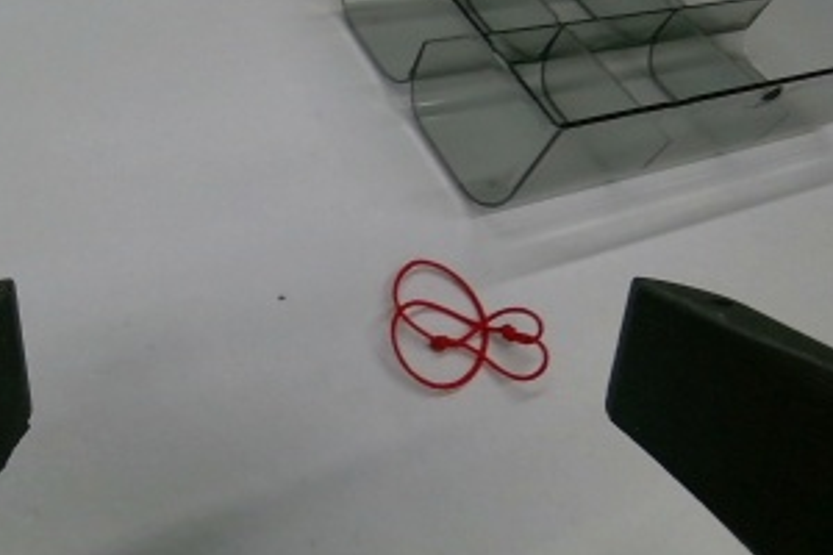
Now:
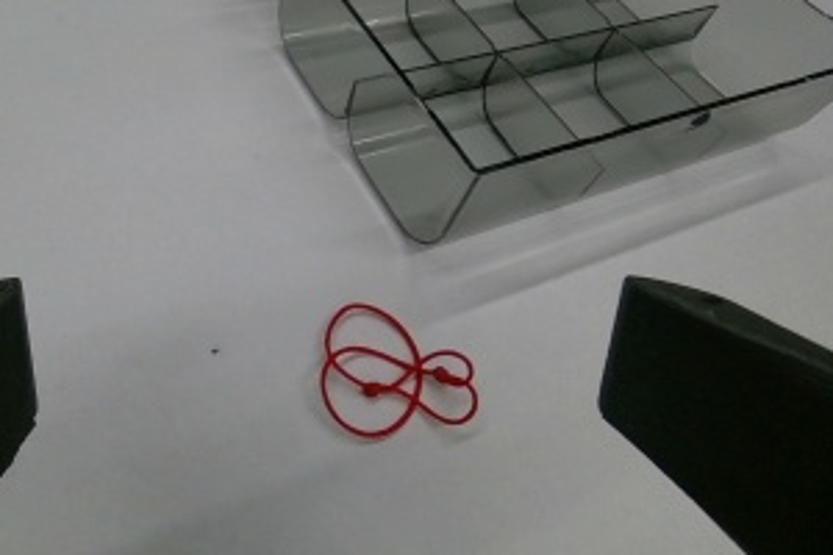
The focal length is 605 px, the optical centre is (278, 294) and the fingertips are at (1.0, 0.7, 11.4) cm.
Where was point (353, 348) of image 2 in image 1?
[420, 302]
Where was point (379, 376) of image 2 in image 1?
[446, 330]
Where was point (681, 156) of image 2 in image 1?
[736, 140]
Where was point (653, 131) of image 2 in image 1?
[725, 102]
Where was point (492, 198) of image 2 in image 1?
[559, 164]
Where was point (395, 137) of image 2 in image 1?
[460, 101]
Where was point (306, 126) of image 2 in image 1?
[366, 89]
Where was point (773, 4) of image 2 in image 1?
out of view
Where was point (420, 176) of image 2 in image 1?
[486, 140]
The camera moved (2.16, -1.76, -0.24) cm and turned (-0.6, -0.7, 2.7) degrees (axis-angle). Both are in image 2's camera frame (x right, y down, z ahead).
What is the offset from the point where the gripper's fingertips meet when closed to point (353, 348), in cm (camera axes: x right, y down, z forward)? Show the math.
Match in image 1: (420, 302)
Lens distortion: small
With the camera's turn undone = (420, 302) rotated by (0.6, 0.7, -2.7) degrees = (428, 289)
Shift in x = 428 - 353 = 75 px
Pixels from centre = 428 - 278 = 150 px
Depth = (focal length * move right - pixels from centre * move ahead) / shift = (605 * 2.16 - 150 * (-0.24)) / 75 = (1306.8 - (-36)) / 75 = 1342.8 / 75 = 17.9 cm
Right of the camera = (x - centre x) * depth / focal length = (353 - 278) * 17.9 / 605 = 2.2 cm
Down from the camera = (y - centre y) * depth / focal length = (348 - 294) * 17.9 / 605 = 1.6 cm
From the fingertips = (right, down, depth) - fingertips = (2.2, 1.6, 17.9) - (1.0, 0.7, 11.4) = (1.2, 0.9, 6.5) cm
Between the fingers? no
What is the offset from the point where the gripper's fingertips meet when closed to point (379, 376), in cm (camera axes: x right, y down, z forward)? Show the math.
Match in image 1: (446, 330)
Lens distortion: small
With the camera's turn undone = (446, 330) rotated by (0.6, 0.7, -2.7) degrees = (455, 316)
Shift in x = 455 - 379 = 76 px
Pixels from centre = 455 - 278 = 177 px
Depth = (focal length * move right - pixels from centre * move ahead) / shift = (605 * 2.16 - 177 * (-0.24)) / 76 = (1306.8 - (-42.48)) / 76 = 1349.28 / 76 = 17.8 cm
Right of the camera = (x - centre x) * depth / focal length = (379 - 278) * 17.8 / 605 = 3.0 cm
Down from the camera = (y - centre y) * depth / focal length = (376 - 294) * 17.8 / 605 = 2.4 cm
From the fingertips = (right, down, depth) - fingertips = (3.0, 2.4, 17.8) - (1.0, 0.7, 11.4) = (2.0, 1.7, 6.4) cm
Between the fingers? no
